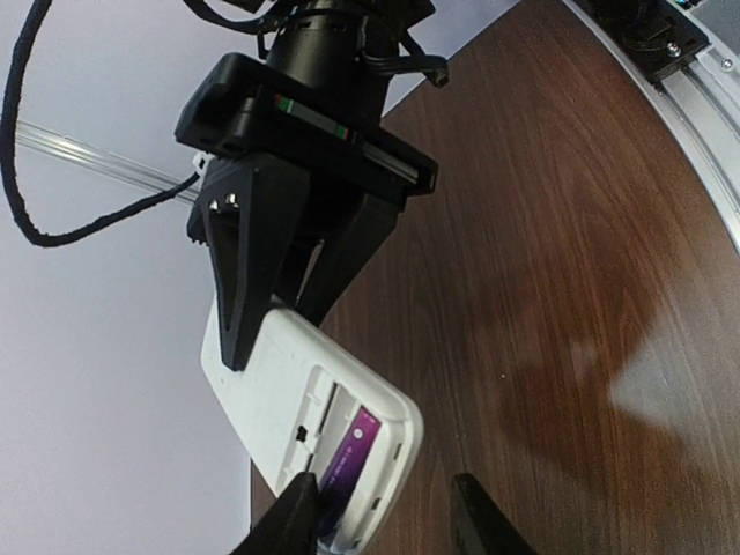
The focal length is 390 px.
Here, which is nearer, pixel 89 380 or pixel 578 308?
pixel 578 308

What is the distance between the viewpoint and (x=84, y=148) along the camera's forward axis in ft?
2.048

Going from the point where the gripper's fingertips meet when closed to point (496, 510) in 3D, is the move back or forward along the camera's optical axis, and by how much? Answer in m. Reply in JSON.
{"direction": "back", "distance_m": 0.021}

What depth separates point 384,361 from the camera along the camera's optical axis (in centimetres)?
40.8

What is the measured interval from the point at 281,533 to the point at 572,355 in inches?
9.54

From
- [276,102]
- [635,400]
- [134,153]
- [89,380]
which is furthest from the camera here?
[134,153]

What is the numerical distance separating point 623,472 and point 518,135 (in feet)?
0.993

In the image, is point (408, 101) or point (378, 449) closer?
point (378, 449)

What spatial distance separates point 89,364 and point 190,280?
0.267m

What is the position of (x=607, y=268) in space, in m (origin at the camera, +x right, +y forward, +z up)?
(0.162, 0.245, 0.015)

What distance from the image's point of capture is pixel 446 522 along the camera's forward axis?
286mm

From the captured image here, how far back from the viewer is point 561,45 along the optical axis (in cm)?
31.8

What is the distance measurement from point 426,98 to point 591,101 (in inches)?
9.95

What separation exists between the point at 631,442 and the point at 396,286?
28.7 centimetres

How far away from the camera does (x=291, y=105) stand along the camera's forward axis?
11.3 cm

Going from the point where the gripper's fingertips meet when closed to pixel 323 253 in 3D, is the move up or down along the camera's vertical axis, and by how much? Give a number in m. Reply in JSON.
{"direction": "up", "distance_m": 0.066}

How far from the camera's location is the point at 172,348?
0.652m

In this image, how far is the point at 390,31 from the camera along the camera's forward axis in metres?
0.141

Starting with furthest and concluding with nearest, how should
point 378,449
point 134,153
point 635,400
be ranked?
point 134,153 → point 635,400 → point 378,449

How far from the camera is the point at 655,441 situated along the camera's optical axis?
0.186 m

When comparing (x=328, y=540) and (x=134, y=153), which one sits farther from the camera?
(x=134, y=153)

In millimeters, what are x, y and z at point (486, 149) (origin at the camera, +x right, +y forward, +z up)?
(109, 372, 143)

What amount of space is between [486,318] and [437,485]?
0.151 m

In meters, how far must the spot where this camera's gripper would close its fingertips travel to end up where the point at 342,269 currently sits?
0.080

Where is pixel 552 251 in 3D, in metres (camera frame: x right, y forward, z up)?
(0.136, 0.286, 0.030)

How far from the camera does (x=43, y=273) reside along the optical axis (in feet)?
1.717

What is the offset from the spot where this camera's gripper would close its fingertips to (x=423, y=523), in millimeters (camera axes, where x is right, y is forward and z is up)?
(38, 210, -155)
